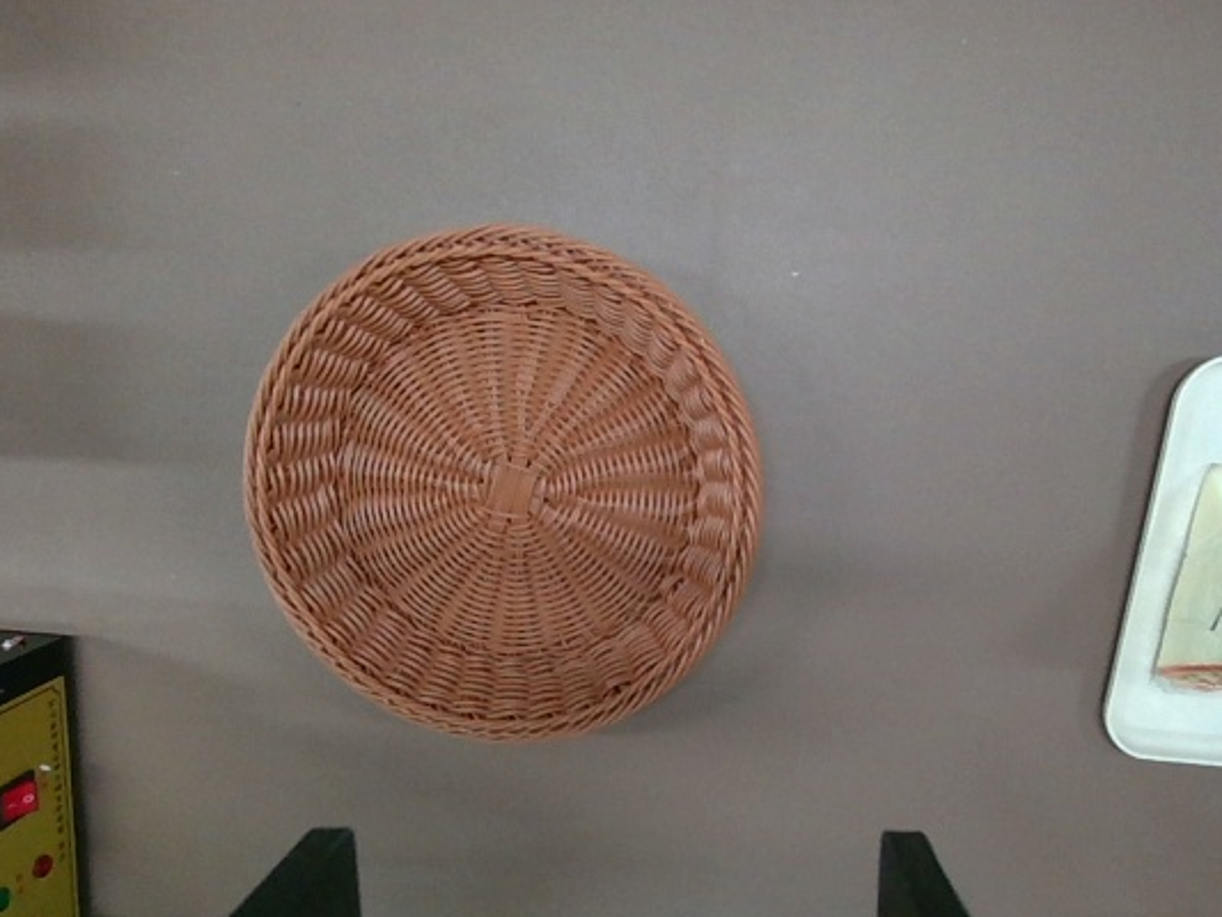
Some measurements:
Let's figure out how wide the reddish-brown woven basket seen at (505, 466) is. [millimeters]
About 290 mm
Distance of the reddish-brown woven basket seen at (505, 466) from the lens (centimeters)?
About 54.1 cm
